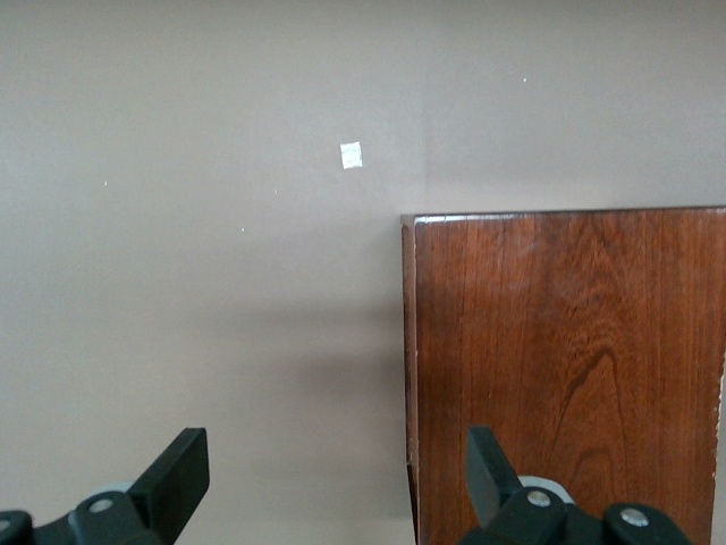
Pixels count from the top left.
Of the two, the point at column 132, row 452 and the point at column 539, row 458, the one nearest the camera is the point at column 539, row 458.
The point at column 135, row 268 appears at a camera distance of 570 millimeters.
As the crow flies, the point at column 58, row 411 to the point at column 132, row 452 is 114 millimeters.
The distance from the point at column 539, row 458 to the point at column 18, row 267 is 659 millimeters.
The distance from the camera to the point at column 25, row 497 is 616 millimeters.
